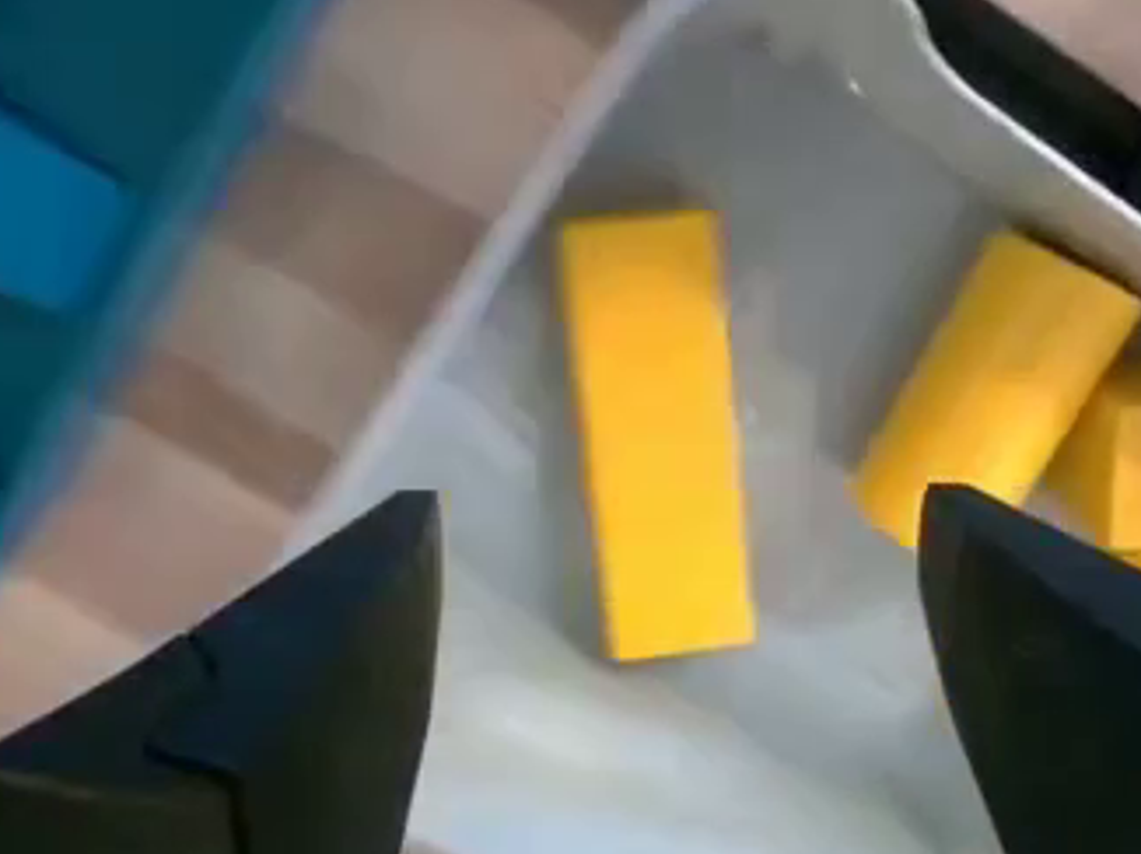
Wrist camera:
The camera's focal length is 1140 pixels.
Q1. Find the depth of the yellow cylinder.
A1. 8.4 inches

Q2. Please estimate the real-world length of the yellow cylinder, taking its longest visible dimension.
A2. 2.5 inches

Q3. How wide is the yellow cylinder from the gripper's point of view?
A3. 1.2 inches

